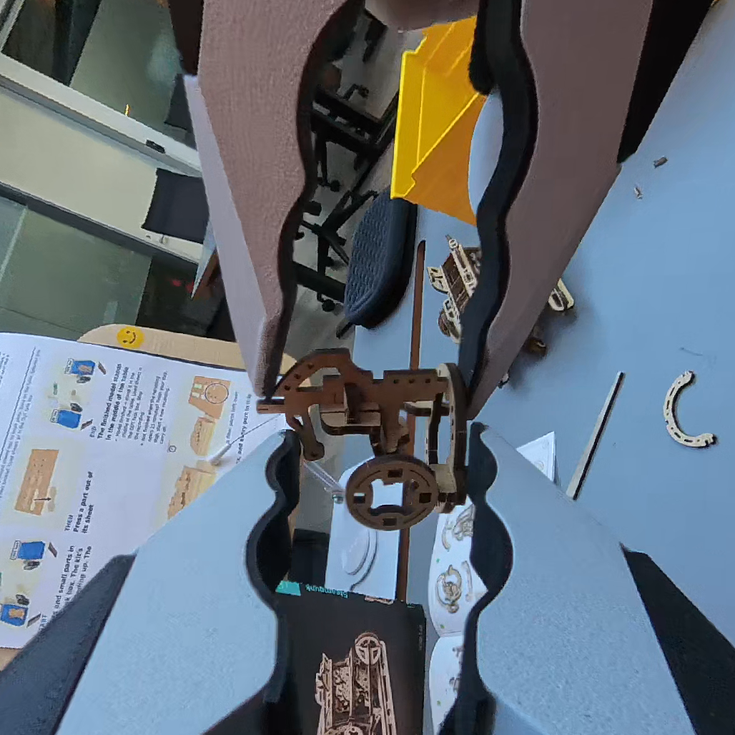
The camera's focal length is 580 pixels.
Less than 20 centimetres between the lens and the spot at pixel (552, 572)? yes
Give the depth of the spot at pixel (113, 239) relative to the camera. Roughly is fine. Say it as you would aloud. five hundred five centimetres
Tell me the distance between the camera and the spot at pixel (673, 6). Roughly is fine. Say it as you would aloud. twelve centimetres
